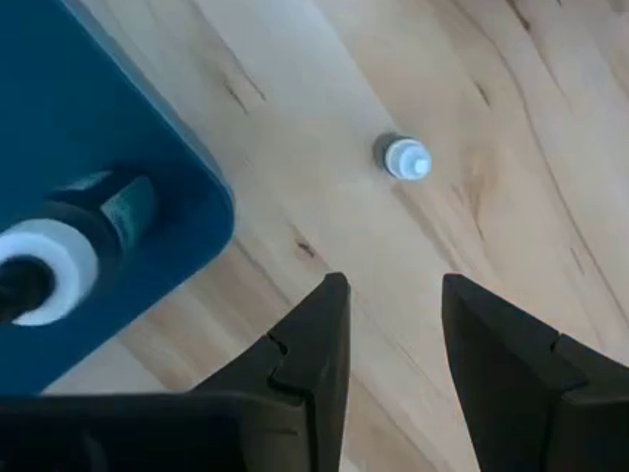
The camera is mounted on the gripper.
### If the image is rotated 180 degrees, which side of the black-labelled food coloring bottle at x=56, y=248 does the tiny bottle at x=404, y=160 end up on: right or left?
left

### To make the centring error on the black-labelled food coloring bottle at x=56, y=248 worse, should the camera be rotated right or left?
right

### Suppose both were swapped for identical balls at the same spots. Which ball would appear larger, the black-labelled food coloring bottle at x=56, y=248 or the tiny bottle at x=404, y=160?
the black-labelled food coloring bottle

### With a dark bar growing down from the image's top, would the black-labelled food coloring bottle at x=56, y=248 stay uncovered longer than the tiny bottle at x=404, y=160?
yes

